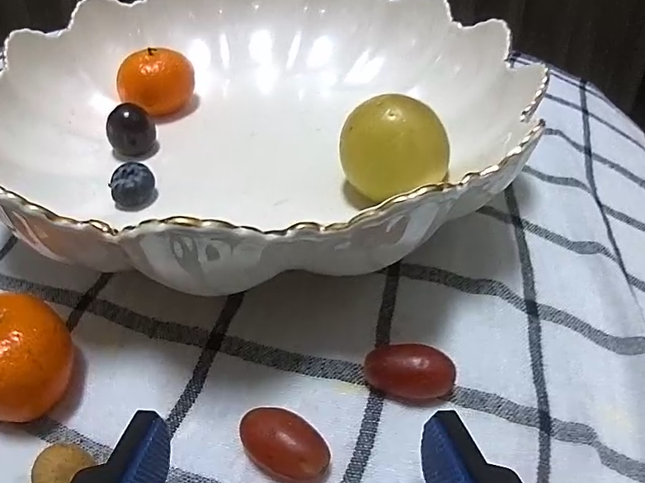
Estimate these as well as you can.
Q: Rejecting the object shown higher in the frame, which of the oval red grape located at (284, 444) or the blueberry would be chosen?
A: the oval red grape
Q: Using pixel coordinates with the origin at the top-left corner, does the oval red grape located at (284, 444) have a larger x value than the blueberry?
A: yes
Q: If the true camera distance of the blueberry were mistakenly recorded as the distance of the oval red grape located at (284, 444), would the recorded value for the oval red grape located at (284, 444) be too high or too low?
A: too high
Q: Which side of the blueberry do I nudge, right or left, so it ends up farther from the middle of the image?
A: right
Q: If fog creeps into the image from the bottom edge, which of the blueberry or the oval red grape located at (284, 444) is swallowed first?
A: the oval red grape
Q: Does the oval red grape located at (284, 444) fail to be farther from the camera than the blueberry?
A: yes
